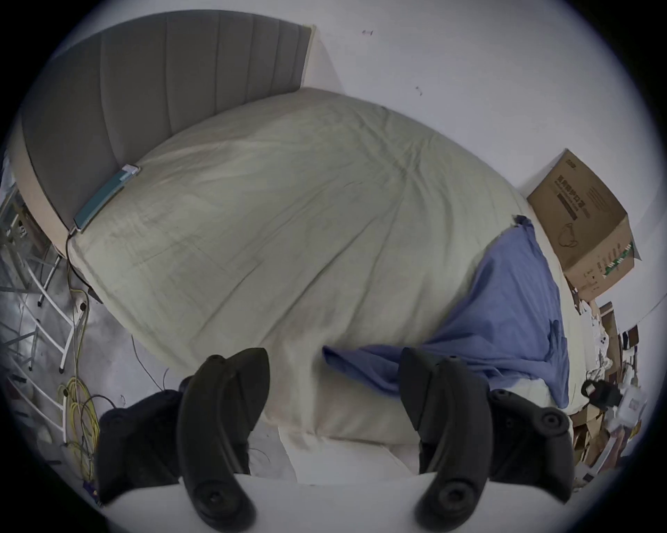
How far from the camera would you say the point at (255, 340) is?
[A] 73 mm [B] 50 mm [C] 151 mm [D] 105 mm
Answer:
C
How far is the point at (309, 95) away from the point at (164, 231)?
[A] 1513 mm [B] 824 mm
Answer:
B
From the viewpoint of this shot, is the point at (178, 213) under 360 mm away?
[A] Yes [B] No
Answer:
A
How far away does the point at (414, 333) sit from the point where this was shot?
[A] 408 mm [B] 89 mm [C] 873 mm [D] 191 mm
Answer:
D
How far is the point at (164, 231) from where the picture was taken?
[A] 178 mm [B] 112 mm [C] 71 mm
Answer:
A
